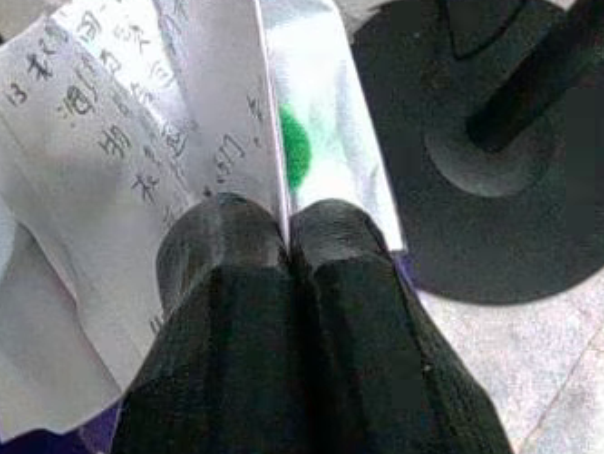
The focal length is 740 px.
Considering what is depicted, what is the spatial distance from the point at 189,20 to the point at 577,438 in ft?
2.05

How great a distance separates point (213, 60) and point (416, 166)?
1.811 feet

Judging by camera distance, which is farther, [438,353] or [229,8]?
[229,8]

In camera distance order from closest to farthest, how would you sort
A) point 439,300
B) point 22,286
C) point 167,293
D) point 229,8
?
point 167,293, point 229,8, point 22,286, point 439,300

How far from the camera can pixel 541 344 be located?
67.1cm

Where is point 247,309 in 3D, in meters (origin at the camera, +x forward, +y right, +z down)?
(0.069, -0.005, 0.008)

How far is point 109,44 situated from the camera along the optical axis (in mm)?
137

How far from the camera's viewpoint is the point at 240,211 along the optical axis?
99mm

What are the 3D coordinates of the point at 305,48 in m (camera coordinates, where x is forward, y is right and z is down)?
(0.125, 0.000, -0.030)

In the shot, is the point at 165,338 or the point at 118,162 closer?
the point at 165,338

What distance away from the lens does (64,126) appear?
14.2 centimetres

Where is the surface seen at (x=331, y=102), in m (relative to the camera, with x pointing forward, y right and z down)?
(0.127, 0.005, -0.021)

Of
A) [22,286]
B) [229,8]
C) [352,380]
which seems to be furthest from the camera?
[22,286]

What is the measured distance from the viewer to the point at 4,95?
5.67 inches

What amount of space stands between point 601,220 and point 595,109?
0.10 meters

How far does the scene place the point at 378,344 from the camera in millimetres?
67

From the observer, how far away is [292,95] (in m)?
0.12

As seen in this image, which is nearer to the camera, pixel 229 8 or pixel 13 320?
pixel 229 8

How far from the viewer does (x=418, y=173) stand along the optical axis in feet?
2.18

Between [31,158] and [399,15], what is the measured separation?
59.1cm

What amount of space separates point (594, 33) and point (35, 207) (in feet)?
1.37

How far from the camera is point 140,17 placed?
0.14 m
